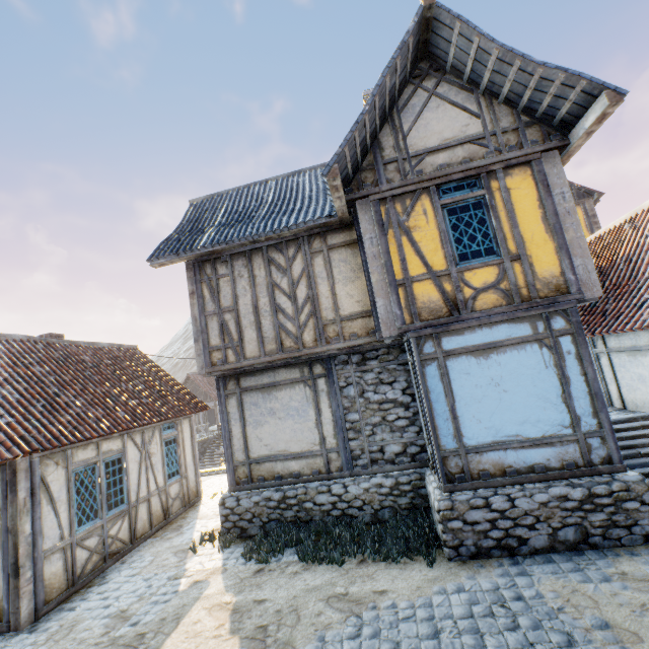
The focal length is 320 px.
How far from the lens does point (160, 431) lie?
9.95 m

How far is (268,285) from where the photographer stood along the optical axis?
26.4ft

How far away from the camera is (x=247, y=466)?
8.13 m

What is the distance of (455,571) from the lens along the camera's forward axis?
17.2ft

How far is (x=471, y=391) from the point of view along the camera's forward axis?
238 inches

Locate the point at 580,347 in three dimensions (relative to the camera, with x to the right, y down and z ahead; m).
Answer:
(4.57, 0.41, 5.80)

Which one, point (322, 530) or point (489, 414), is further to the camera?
point (322, 530)

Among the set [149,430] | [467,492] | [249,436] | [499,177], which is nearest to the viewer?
[467,492]

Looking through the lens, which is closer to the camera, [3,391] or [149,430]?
[3,391]

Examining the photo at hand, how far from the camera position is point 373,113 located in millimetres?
6293

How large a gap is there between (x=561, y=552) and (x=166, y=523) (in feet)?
31.6

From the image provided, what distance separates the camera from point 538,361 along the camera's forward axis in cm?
592

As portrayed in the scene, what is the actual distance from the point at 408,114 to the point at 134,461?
431 inches

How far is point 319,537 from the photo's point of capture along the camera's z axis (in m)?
7.12

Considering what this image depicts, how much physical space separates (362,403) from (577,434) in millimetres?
4135

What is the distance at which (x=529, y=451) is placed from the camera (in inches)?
227

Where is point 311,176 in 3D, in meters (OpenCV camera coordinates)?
(-0.39, -4.56, 10.04)

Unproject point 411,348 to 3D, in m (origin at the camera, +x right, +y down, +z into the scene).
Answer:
(1.72, 0.47, 6.43)

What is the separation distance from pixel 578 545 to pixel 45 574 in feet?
31.3

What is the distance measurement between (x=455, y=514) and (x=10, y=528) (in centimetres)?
806

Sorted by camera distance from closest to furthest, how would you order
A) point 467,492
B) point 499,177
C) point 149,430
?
point 467,492, point 499,177, point 149,430

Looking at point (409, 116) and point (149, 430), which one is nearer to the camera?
point (409, 116)

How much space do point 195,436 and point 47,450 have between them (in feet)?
17.8
